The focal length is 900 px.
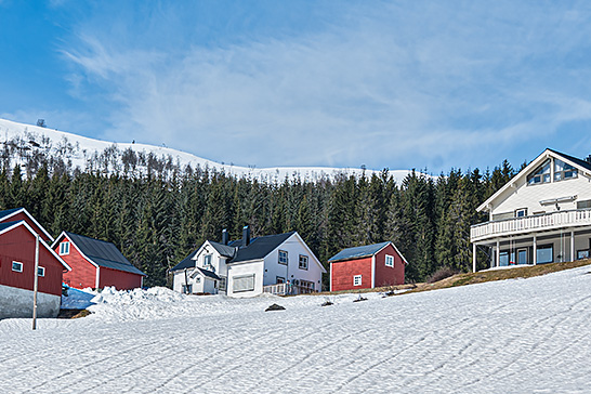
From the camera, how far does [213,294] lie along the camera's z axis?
78.0 m

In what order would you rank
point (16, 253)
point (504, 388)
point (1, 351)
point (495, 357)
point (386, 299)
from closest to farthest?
1. point (504, 388)
2. point (495, 357)
3. point (1, 351)
4. point (386, 299)
5. point (16, 253)

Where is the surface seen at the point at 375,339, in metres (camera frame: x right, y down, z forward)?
(2.42, 4.37, 27.46)

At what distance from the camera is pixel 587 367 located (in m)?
21.5

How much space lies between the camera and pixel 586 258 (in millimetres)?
59061

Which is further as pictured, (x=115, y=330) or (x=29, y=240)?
(x=29, y=240)

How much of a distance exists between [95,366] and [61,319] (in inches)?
1053

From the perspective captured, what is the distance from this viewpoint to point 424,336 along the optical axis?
27.5 metres

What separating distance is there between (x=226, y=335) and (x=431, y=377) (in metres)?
10.6

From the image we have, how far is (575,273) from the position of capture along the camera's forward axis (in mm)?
48398

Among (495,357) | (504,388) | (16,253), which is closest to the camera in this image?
(504,388)

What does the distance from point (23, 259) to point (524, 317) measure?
3494 cm

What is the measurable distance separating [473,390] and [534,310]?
43.3 ft

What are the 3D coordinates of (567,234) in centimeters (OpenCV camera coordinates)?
(1831, 256, 6101)

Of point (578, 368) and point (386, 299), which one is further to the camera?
point (386, 299)

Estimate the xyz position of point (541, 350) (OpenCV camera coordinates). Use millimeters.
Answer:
(6654, 4161, 24425)

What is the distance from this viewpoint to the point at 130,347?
93.8ft

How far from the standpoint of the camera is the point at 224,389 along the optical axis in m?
21.5

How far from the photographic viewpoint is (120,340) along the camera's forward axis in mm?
30402

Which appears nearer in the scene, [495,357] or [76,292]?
[495,357]

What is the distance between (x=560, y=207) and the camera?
202ft

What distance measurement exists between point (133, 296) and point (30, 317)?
29.0 feet

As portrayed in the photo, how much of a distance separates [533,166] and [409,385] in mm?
45313
